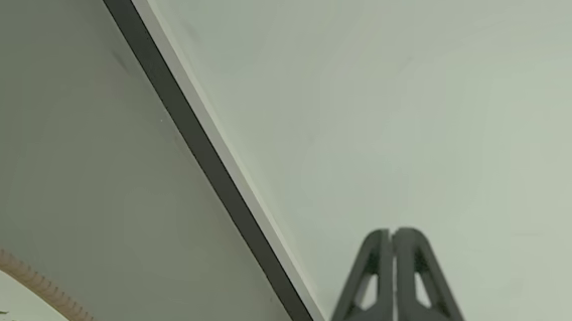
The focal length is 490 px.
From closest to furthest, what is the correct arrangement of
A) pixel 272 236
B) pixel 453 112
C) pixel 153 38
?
pixel 453 112 → pixel 153 38 → pixel 272 236

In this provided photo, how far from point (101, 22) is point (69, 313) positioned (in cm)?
45.5

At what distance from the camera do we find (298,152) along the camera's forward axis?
0.770 metres

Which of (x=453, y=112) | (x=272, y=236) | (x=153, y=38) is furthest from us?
(x=272, y=236)

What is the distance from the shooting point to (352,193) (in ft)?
2.546

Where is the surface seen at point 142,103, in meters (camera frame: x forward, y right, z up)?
(0.763, -0.198, 0.080)

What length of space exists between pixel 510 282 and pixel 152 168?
58.7cm

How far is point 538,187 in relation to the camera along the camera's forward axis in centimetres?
67.3

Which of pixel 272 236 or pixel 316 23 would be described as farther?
pixel 272 236

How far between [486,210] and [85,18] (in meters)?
0.618

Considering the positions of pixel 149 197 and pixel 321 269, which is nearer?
pixel 149 197

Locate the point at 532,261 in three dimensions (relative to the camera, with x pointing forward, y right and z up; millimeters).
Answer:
(730, 396, -161)

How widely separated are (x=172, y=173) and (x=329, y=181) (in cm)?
23.4

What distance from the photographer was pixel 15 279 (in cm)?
37.7

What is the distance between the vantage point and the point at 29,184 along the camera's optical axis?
580 mm

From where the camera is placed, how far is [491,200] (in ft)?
2.314

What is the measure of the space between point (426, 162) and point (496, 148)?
0.104 metres

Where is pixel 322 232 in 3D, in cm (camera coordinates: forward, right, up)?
(83.1, 6.4, -12.2)

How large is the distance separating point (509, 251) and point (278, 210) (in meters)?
0.384

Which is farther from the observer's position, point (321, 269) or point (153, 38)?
point (321, 269)

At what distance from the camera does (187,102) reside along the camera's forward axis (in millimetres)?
775

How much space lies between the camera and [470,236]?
74.5 cm

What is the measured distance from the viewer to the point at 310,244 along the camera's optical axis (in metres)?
0.849
